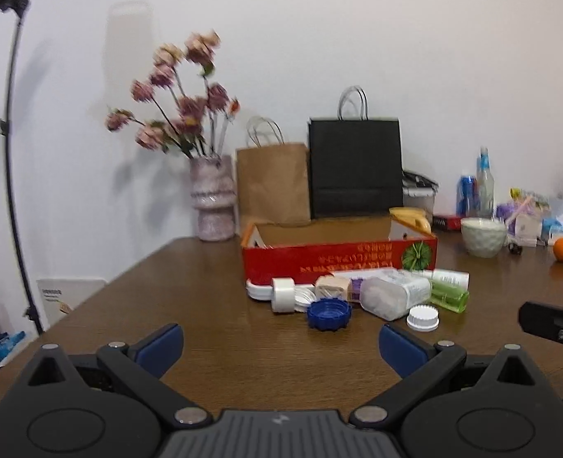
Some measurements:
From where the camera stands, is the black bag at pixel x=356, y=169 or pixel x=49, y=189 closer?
The black bag at pixel x=356, y=169, it seems.
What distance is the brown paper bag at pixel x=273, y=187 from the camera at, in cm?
The brown paper bag at pixel x=273, y=187 sits about 87.3 cm away.
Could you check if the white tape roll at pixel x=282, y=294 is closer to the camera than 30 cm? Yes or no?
No
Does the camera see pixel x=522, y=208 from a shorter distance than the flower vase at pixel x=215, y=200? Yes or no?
Yes
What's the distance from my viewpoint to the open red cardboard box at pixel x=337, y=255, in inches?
It's 19.1 in away.
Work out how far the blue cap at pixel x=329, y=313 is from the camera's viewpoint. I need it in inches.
It's about 14.1 in away.
